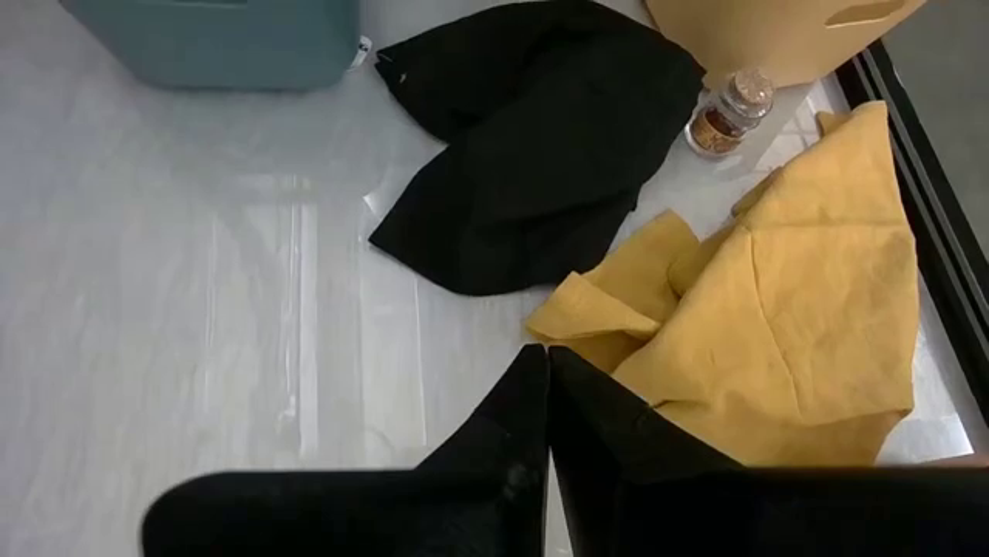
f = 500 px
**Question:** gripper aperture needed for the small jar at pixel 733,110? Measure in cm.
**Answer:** My estimate is 3.7 centimeters.

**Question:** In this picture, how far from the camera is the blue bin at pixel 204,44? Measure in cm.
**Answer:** It's roughly 28.4 centimeters from the lens.

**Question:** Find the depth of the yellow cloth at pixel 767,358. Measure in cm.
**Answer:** Somewhere near 27.5 centimeters.

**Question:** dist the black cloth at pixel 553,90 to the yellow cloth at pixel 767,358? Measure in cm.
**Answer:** Around 20.3 centimeters.

